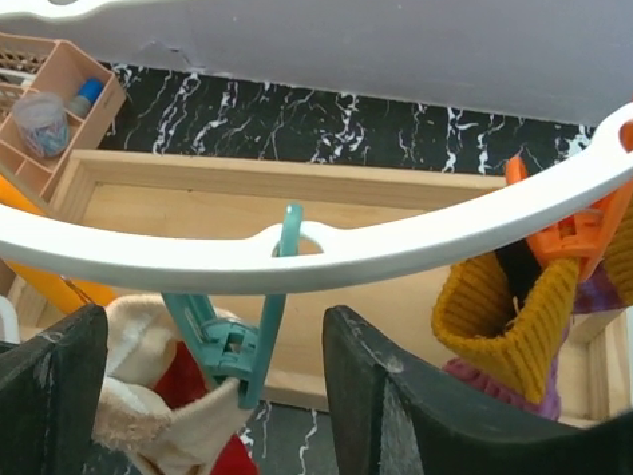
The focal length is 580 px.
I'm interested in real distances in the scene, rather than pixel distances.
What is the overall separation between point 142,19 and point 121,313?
664 millimetres

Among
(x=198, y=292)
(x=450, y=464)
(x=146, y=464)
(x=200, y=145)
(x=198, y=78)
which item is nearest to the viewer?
(x=450, y=464)

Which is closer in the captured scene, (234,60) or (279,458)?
(279,458)

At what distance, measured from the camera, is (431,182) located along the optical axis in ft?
1.927

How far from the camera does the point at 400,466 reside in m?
0.081

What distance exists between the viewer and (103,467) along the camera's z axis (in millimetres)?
520

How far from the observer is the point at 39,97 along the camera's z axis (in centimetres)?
65.1

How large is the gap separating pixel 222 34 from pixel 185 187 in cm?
20.3

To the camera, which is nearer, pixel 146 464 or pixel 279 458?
pixel 146 464

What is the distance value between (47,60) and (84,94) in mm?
64

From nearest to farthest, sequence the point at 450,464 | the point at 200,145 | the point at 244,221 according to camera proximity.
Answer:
the point at 450,464
the point at 244,221
the point at 200,145

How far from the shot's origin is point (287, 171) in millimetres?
612

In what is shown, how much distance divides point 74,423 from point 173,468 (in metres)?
0.066

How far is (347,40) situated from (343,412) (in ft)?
1.969

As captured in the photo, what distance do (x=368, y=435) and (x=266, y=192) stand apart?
1.802 feet

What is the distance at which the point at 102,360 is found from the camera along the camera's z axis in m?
0.135

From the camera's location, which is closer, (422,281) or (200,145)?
(422,281)

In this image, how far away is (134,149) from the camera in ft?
2.347

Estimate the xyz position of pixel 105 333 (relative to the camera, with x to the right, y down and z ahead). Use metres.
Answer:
(-0.054, 0.024, 0.141)

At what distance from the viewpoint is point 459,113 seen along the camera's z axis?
2.263ft

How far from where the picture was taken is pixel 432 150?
0.667 metres

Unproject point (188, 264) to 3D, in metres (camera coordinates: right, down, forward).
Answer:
(-0.025, 0.005, 0.112)

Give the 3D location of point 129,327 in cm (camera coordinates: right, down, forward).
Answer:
(-5.4, 2.6, 16.1)
